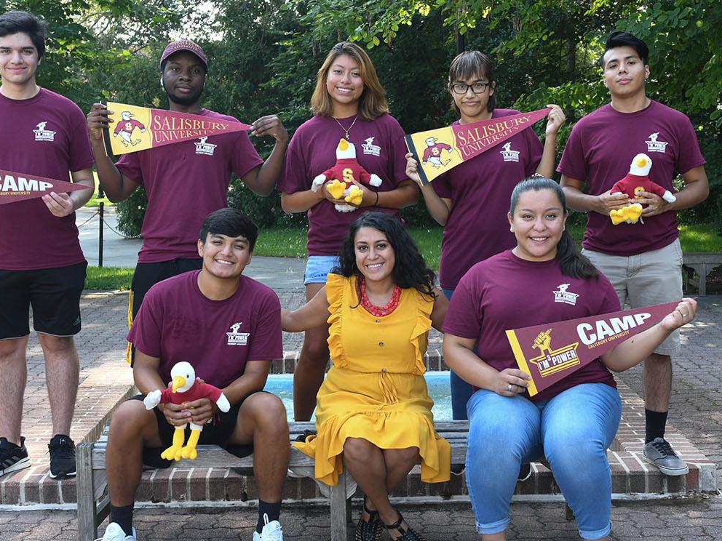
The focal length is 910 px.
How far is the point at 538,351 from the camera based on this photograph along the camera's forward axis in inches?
146

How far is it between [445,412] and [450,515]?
2292 millimetres

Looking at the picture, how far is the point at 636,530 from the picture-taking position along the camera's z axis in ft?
13.5

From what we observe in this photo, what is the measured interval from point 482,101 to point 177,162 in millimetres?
1552

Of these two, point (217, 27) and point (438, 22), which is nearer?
point (438, 22)

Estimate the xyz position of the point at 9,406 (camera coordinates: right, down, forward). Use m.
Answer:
(-1.76, 0.68, 4.60)

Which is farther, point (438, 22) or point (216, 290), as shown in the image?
point (438, 22)

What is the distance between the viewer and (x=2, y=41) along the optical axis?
14.3ft

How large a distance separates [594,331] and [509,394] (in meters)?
0.44

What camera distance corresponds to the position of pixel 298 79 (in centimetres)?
1978

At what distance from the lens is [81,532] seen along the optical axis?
12.9 ft

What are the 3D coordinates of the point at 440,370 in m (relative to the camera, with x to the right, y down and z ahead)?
(0.61, 0.77, 7.03)

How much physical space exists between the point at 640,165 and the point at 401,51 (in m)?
15.7

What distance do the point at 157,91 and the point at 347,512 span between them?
1866cm

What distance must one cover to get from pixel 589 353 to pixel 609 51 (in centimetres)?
163

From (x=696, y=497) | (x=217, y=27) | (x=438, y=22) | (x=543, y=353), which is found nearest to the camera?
(x=543, y=353)

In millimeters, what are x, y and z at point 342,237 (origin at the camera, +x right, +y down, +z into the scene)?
(-93, -166, 4575)

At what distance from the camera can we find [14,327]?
4.54 meters

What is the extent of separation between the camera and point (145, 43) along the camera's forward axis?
99.1 feet

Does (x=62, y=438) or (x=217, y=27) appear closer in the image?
(x=62, y=438)

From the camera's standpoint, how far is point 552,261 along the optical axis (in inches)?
154

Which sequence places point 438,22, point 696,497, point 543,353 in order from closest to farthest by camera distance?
point 543,353 → point 696,497 → point 438,22

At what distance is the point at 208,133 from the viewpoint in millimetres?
4569
